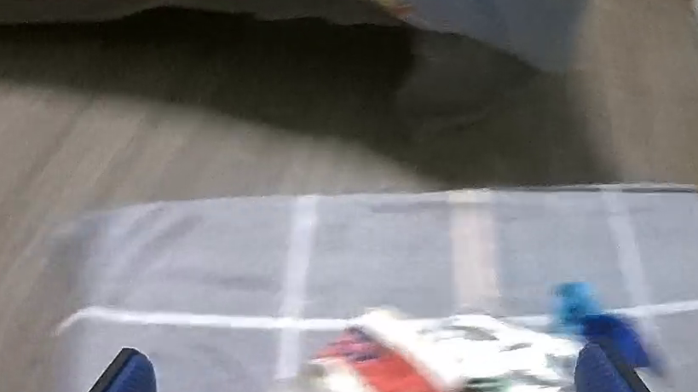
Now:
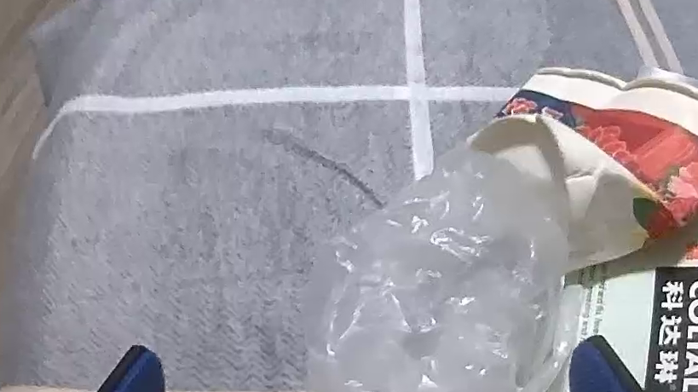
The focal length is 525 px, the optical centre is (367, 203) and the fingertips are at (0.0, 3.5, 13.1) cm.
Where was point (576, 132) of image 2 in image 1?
[352, 371]
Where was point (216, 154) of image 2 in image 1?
[169, 355]
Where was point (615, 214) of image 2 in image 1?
out of view
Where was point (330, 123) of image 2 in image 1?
[236, 341]
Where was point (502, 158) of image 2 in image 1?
[311, 382]
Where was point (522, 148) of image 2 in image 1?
[320, 379]
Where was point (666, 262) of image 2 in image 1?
out of view
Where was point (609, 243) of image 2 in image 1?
out of view
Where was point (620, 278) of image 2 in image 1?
out of view
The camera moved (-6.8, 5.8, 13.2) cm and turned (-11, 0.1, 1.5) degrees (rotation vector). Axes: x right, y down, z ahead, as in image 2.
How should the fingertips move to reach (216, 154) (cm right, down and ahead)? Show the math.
In image 1: (169, 355)
Lens distortion: too large to triangulate
Depth ≈ 18.8 cm
Right of the camera ≈ -5.6 cm
Down from the camera ≈ -1.8 cm
Offset = (right, down, depth) - fingertips = (-5.6, -1.8, 18.8) - (0.0, 3.5, 13.1) = (-5.6, -5.3, 5.7) cm
Would the fingertips close on that exact spot? no
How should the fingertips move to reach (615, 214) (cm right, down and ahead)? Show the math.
In image 1: out of view, so can't triangulate
Depth ≈ 13.6 cm
Right of the camera ≈ 7.0 cm
Down from the camera ≈ 0.3 cm
Offset = (right, down, depth) - fingertips = (7.0, 0.3, 13.6) - (0.0, 3.5, 13.1) = (7.0, -3.2, 0.5) cm
Would the fingertips close on that exact spot? no
